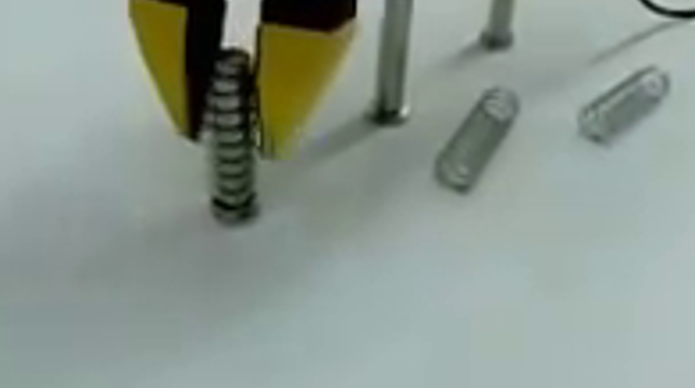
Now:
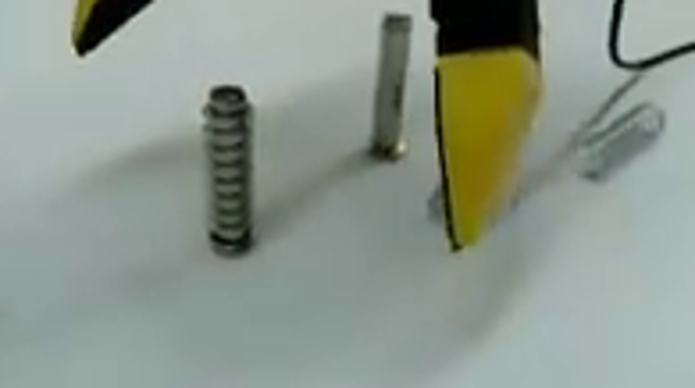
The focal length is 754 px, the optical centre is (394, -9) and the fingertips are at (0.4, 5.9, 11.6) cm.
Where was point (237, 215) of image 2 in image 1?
[240, 179]
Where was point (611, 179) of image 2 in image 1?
[615, 144]
